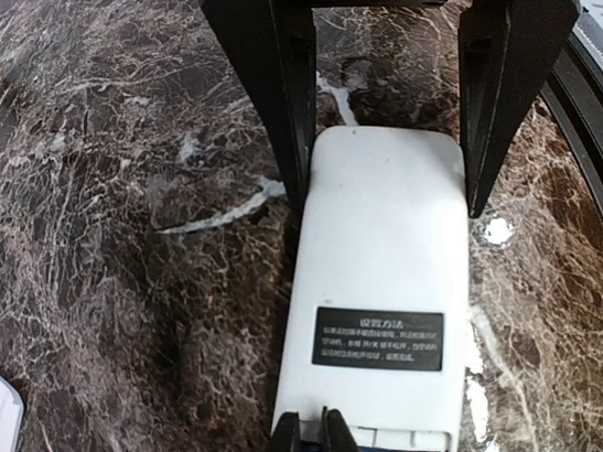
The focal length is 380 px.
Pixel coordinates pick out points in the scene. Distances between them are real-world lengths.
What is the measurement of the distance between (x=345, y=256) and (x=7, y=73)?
278mm

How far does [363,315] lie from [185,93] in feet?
0.43

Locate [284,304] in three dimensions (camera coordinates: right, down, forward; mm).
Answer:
(-6, 27, 126)

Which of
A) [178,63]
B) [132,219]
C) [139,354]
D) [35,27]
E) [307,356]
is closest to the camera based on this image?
[307,356]

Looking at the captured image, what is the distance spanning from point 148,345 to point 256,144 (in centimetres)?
8.9

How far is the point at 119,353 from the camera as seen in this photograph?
123 mm

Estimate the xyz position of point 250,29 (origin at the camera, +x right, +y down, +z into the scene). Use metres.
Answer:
(-0.013, -0.051, 0.088)

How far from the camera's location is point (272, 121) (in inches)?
4.18

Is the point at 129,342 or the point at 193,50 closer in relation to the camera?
the point at 129,342

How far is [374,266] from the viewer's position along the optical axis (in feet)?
0.36

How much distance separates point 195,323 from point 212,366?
16 millimetres

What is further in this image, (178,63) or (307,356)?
(178,63)

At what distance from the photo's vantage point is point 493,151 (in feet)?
0.33

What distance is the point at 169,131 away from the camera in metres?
0.16

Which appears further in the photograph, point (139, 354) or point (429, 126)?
point (429, 126)

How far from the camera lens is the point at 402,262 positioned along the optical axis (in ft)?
0.35

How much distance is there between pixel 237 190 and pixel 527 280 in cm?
11.5

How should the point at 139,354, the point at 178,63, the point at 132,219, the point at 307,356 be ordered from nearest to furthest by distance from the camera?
the point at 307,356 → the point at 139,354 → the point at 132,219 → the point at 178,63

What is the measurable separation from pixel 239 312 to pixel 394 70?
127 mm

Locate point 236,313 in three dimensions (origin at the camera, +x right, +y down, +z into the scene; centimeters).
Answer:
(-2.2, 3.0, 12.6)

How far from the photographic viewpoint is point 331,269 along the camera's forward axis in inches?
4.35

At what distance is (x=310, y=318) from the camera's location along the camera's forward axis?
10.6 centimetres

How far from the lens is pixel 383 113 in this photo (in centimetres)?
15.4
